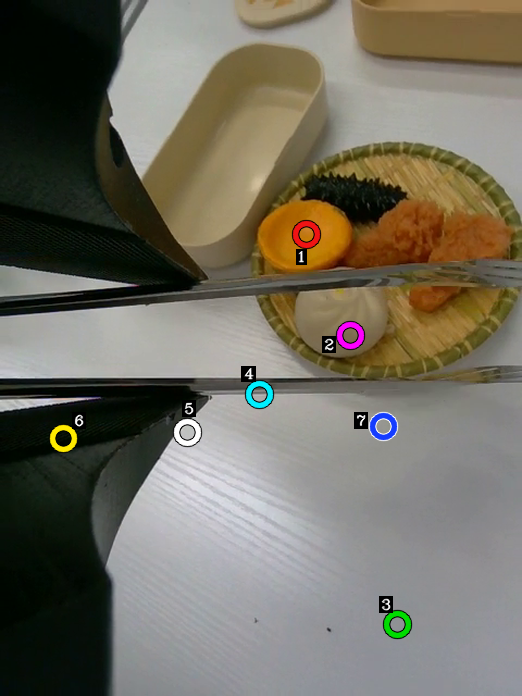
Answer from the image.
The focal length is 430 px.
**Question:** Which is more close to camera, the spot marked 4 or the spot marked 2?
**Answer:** the spot marked 2

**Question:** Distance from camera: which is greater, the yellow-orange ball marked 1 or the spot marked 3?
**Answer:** the yellow-orange ball marked 1

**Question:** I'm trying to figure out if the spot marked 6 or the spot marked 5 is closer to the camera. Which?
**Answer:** the spot marked 6

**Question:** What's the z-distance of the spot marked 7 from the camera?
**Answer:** 0.274 m

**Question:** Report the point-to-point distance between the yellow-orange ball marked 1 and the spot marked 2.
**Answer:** 0.080 m

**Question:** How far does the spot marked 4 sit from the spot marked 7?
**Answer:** 0.086 m

